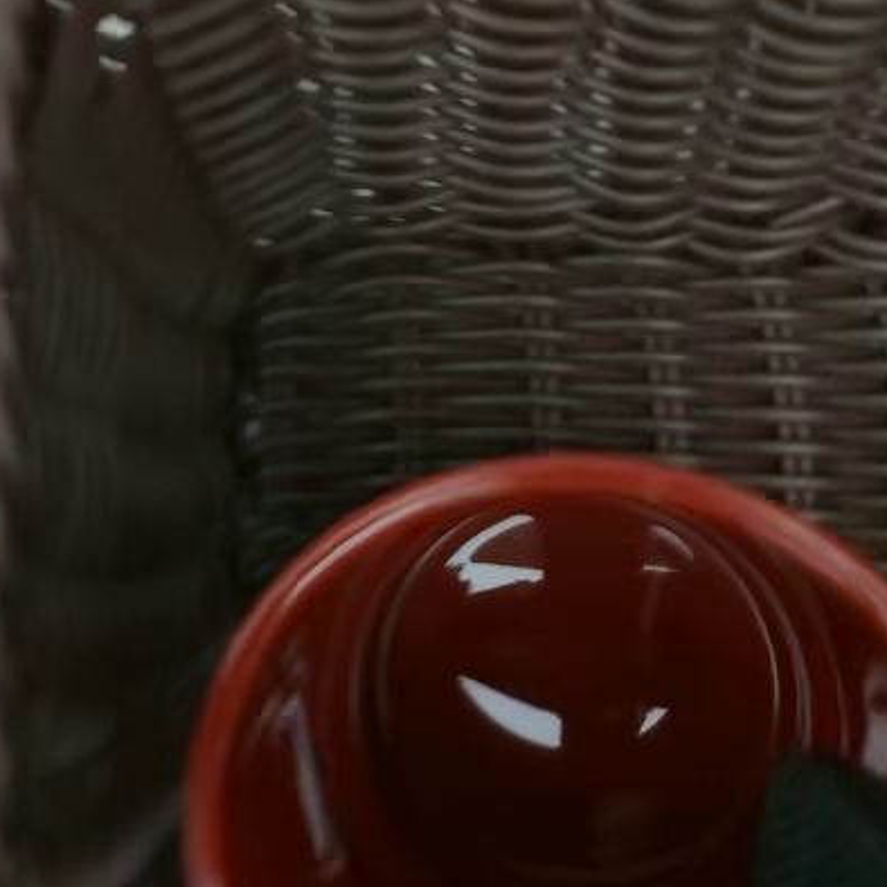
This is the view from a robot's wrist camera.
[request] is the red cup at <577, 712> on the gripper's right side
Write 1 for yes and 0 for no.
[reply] 1
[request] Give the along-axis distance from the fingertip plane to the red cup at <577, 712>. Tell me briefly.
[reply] It's 8.3 cm.
